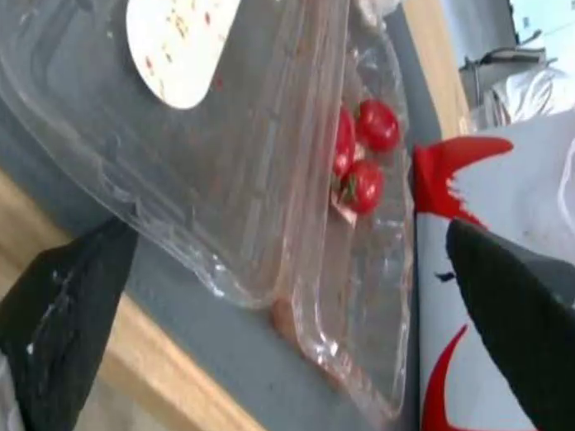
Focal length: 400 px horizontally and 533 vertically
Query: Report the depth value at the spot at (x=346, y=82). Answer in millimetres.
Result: 262
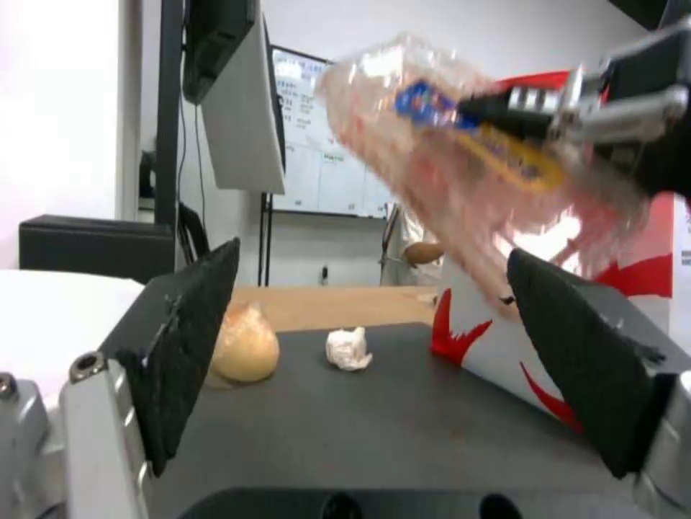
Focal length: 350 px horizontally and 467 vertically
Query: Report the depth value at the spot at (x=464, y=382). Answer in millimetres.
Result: 436
